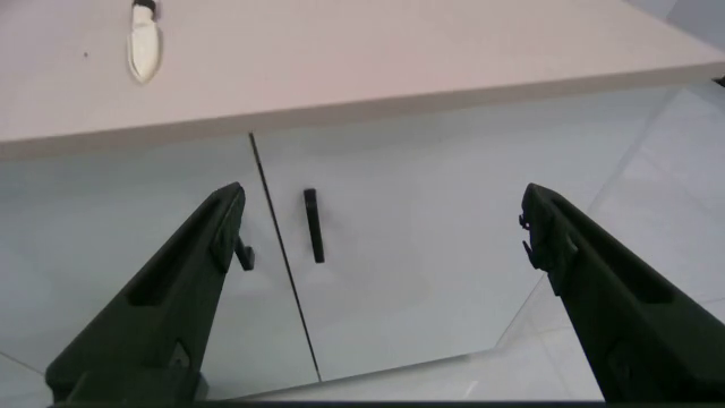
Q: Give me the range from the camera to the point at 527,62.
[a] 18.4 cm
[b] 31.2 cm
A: [b] 31.2 cm
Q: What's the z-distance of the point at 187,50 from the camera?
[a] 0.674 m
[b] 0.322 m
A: [b] 0.322 m
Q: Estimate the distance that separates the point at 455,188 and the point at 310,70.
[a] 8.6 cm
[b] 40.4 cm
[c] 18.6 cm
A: [c] 18.6 cm
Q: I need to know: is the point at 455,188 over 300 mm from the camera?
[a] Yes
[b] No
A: [a] Yes
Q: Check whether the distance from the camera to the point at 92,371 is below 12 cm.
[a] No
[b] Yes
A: [b] Yes
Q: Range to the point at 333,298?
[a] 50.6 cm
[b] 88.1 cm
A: [a] 50.6 cm
